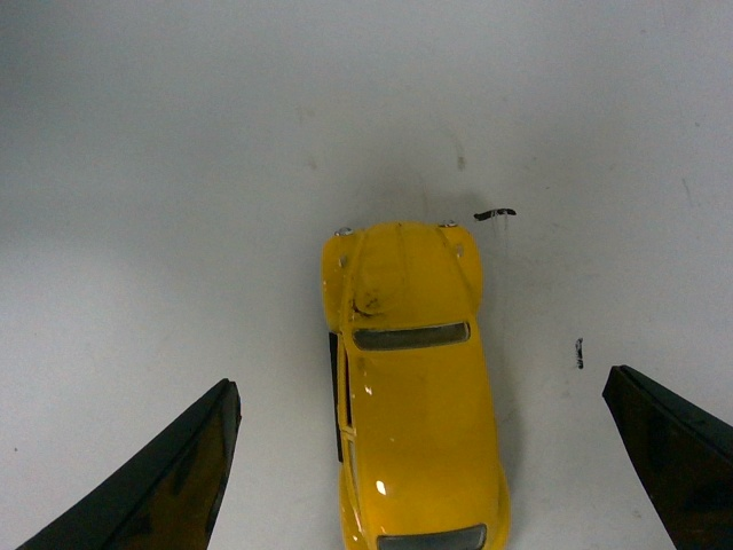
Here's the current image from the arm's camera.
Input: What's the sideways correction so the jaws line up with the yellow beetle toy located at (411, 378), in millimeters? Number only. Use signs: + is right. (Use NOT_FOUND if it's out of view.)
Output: 3
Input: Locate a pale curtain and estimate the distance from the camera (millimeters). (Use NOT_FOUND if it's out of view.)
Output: NOT_FOUND
